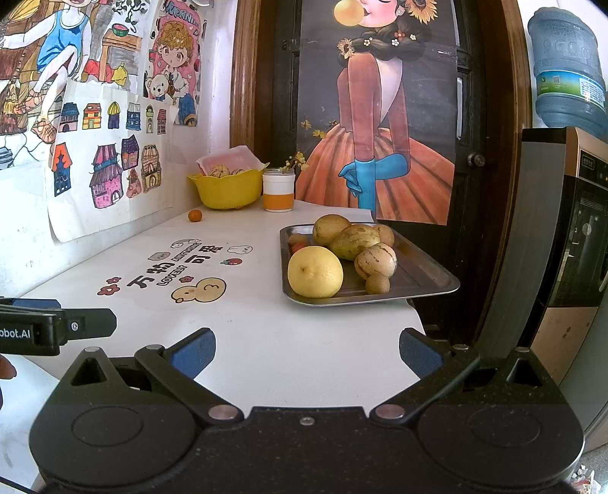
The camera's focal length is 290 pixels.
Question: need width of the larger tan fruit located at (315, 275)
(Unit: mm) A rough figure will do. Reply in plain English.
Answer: Roughly 53 millimetres.

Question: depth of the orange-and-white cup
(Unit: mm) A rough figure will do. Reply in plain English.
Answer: I'd estimate 671 millimetres.

